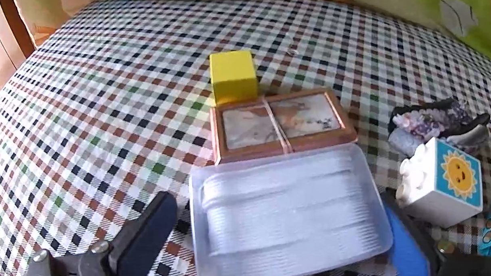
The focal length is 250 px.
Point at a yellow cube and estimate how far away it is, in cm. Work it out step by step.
Position in the image: (233, 78)
Edge pixels: (210, 80), (256, 74)
Span in the image = √((256 - 210)² + (80 - 74)²) = 46 px
True span ≈ 2.6 cm
Distance = focal length × true span / span in the image = 250 × 2.6 / 46 = 14.1 cm
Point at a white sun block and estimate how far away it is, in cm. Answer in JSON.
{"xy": [442, 185], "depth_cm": 9.1}
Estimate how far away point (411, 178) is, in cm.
10.7
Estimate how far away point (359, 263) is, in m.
0.100
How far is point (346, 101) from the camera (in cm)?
16.2
